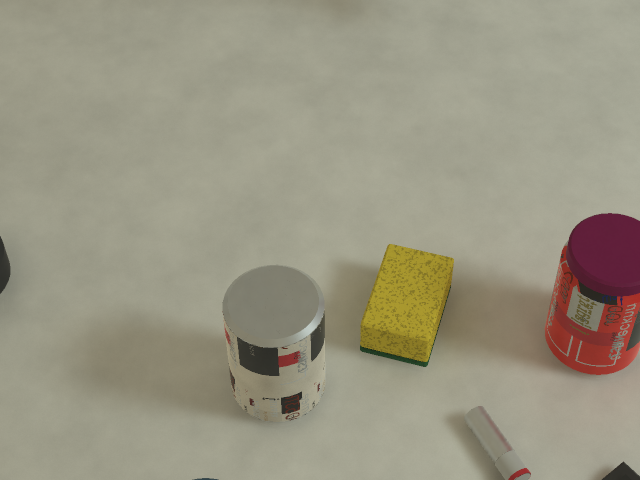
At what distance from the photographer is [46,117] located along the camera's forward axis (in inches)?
46.30

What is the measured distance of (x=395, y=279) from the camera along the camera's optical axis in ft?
3.28

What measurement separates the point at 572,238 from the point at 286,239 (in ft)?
0.87

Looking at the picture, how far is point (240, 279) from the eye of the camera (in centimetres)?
91.3

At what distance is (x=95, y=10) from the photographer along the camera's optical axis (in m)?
1.27

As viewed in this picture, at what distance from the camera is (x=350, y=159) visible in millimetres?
1138

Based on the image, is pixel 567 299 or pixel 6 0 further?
pixel 6 0

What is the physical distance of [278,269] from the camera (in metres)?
0.92

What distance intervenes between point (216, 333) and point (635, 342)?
33.2 centimetres

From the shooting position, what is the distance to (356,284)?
104.7cm

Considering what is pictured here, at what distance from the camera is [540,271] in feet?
3.46

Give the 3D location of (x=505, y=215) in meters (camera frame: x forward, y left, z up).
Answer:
(1.094, -0.163, 0.021)

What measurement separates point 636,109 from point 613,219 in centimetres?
27.4

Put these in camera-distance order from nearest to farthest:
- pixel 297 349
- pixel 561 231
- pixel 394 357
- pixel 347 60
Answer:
1. pixel 297 349
2. pixel 394 357
3. pixel 561 231
4. pixel 347 60

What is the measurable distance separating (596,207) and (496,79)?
0.18m

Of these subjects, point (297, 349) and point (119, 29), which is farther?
point (119, 29)

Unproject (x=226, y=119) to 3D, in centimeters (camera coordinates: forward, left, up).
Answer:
(117.2, 8.8, 11.3)
